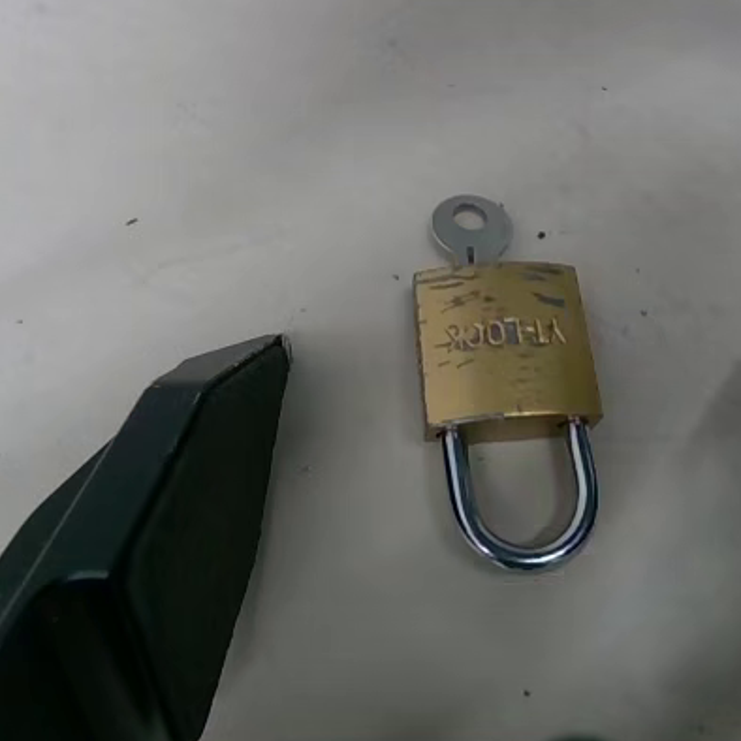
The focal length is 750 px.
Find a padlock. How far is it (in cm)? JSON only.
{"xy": [501, 324], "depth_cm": 10.1}
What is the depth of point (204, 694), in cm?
7.1
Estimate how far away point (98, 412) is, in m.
0.098
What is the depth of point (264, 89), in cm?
12.9
